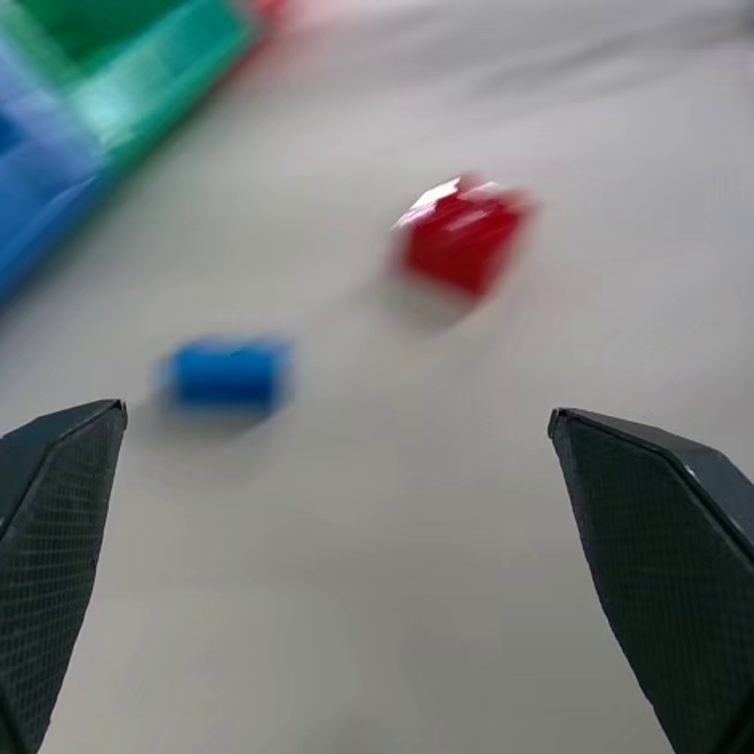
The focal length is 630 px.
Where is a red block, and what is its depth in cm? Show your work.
Pixel: (463, 228)
Edges: (413, 205), (508, 254)
Apparent size = sqrt((508 - 413)^2 + (254 - 205)^2) = 107 px
Real size ≈ 3.6 cm
Distance from the camera = focal length * real size / apparent size = 630 * 3.6 / 107 = 21.2 cm
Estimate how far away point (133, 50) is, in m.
0.239
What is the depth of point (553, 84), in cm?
29.2
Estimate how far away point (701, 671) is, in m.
0.066
